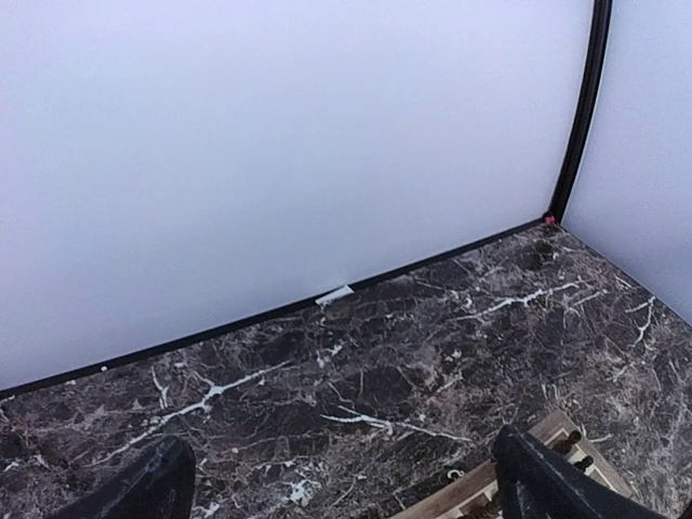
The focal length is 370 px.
Prompt: Please tell me the depth of the point at (220, 446) as seen from the camera. No need to be exact.
Response: approx. 0.36 m

Prompt: How much extra depth does the point at (602, 42) have over the point at (390, 105)? No need to be exact.
Response: approx. 0.07 m

Prompt: Which one is farther, camera-wise: the point at (527, 423) or the point at (95, 27)?
Response: the point at (527, 423)

Prompt: Please report the distance between the lens and the point at (210, 212). No need to be exact.
Response: approx. 0.43 m

Prompt: Give the depth of the point at (198, 182) relative to the camera. No need to be exact.
Response: approx. 0.40 m

